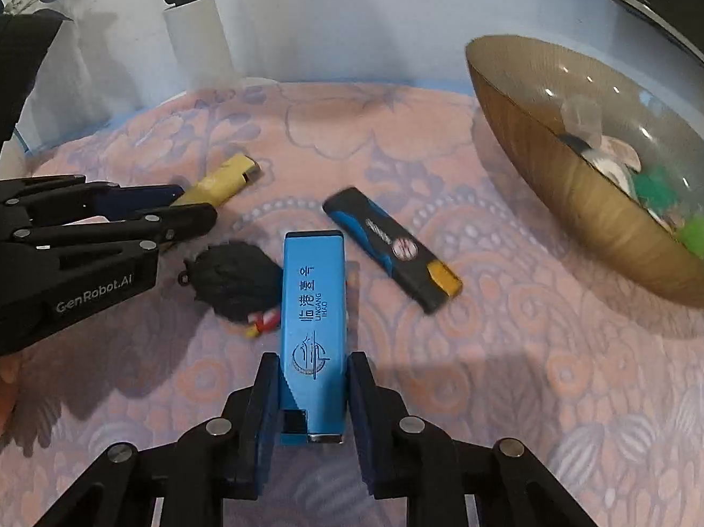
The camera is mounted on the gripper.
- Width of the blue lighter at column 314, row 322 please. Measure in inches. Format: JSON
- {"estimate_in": 0.9}
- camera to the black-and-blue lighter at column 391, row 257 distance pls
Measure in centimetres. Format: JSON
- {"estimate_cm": 14.3}
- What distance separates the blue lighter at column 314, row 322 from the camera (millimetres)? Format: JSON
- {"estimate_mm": 117}
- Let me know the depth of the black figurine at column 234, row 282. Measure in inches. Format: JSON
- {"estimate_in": 5.1}
